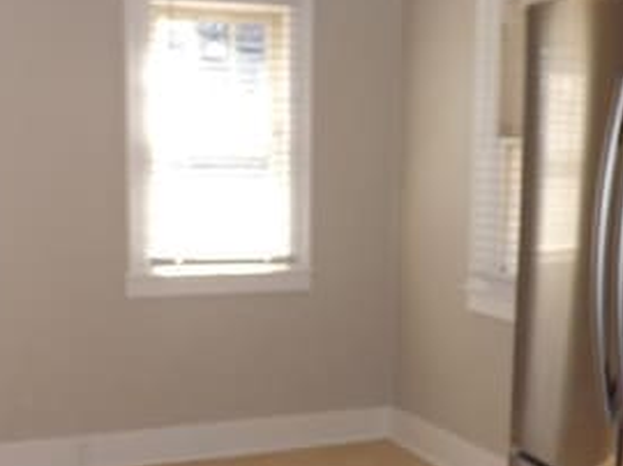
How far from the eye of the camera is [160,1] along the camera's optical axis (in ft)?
15.8

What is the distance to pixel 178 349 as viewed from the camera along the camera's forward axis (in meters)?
5.00

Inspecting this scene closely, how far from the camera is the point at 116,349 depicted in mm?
4895

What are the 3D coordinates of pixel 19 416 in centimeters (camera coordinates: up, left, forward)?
(-82, 129, 476)

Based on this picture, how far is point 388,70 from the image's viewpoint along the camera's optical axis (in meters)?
5.27

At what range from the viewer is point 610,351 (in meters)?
2.27

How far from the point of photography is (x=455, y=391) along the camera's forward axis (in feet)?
15.9

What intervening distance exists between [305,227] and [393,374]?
0.90 meters

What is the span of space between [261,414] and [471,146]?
164 cm

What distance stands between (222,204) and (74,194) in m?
0.67

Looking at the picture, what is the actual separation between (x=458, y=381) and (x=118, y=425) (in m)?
1.57

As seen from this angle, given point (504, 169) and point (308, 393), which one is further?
point (308, 393)

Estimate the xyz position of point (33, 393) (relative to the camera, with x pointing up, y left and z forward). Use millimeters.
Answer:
(-715, 1234, 4770)

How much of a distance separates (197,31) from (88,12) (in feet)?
1.59

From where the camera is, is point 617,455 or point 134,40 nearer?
point 617,455

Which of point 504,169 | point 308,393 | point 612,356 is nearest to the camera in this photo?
point 612,356

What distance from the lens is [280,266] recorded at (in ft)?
16.9

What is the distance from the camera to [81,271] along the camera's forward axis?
481 centimetres

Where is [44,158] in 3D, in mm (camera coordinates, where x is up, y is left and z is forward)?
(317, 1146, 4705)

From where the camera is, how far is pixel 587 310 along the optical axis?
2.35 meters

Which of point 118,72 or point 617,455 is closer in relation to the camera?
point 617,455

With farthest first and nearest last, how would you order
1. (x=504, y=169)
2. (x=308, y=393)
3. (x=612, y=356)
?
(x=308, y=393) > (x=504, y=169) > (x=612, y=356)

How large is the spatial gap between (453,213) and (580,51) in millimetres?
2431
